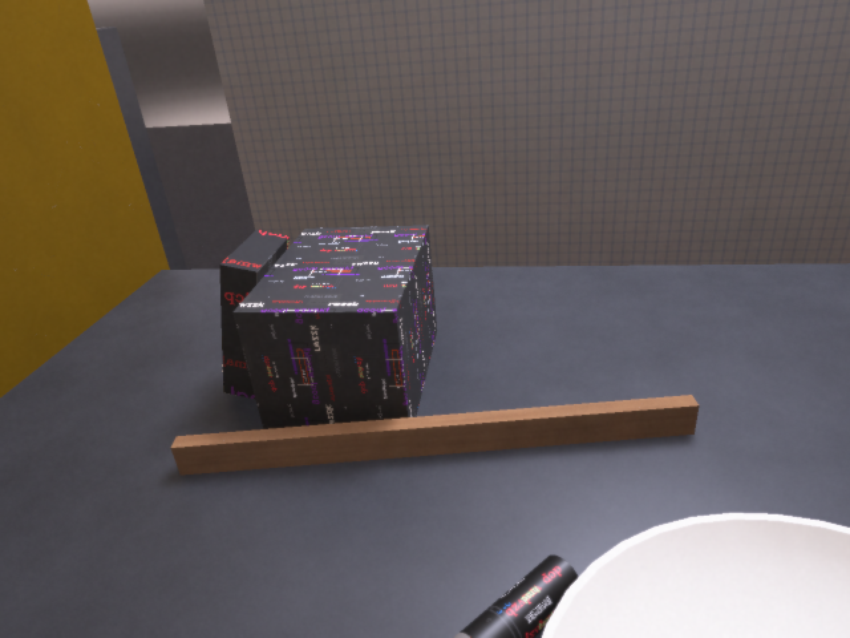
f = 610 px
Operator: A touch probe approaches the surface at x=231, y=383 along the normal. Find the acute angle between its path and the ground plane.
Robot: ~0°
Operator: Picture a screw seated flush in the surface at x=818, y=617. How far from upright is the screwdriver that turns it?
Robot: ~32°
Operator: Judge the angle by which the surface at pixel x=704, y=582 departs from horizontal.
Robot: ~40°
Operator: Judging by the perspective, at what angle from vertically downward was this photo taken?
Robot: ~61°
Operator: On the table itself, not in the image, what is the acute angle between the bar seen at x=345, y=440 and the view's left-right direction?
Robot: ~1°
